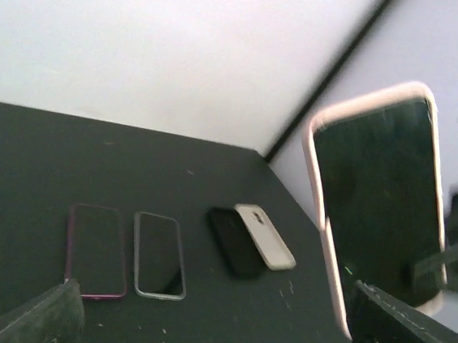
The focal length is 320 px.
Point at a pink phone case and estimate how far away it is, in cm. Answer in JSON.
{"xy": [105, 297], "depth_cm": 38.7}
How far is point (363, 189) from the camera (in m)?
0.18
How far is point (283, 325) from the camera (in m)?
0.51
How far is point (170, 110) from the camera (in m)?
0.74
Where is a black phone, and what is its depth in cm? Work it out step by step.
Position in the image: (96, 264)
Opposite edges: (67, 251), (123, 251)
Apparent size = 123 - 67 = 56 px
True size ≈ 7.3 cm
Depth = focal length * true size / apparent size = 320 * 7.3 / 56 = 41.7 cm
